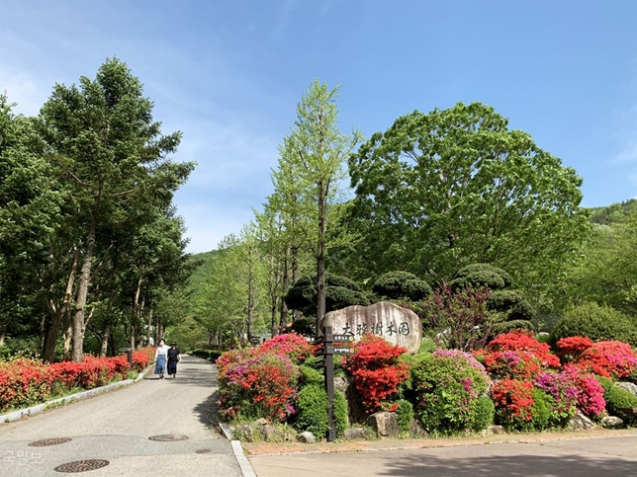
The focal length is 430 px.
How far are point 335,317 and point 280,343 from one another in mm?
2469

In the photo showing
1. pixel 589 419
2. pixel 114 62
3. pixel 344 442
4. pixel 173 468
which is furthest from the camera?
pixel 114 62

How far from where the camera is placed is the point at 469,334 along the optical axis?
51.1ft

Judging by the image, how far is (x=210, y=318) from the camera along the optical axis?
44.2m

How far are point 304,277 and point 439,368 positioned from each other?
10487mm

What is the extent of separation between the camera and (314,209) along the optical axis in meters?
16.2

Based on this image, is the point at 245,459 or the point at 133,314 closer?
the point at 245,459

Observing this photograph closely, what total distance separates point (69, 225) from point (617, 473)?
797 inches

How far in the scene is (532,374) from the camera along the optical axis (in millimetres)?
10886

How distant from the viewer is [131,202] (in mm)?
18852

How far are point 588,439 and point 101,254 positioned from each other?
80.7 feet

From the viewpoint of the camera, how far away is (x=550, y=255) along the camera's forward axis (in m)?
22.0

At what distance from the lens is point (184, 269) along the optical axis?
119 feet

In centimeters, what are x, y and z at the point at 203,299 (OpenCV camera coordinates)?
(-1167, 621, 4319)

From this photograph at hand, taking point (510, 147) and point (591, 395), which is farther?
point (510, 147)

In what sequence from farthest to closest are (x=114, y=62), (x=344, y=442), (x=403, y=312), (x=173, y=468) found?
(x=114, y=62)
(x=403, y=312)
(x=344, y=442)
(x=173, y=468)

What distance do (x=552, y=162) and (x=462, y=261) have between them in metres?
7.27

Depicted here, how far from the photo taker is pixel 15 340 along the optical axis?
3361cm

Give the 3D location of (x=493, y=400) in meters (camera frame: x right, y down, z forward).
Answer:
(4.19, 3.89, 10.35)

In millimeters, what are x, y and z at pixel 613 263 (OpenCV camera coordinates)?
(14992, 1258, 22013)

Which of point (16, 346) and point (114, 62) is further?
point (16, 346)

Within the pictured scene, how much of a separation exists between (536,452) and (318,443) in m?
4.11

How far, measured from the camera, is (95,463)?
6.46m
